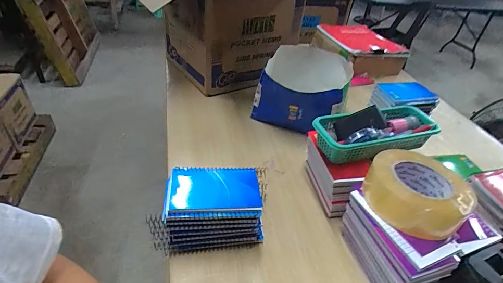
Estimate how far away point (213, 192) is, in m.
0.432
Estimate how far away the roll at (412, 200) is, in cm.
42.6
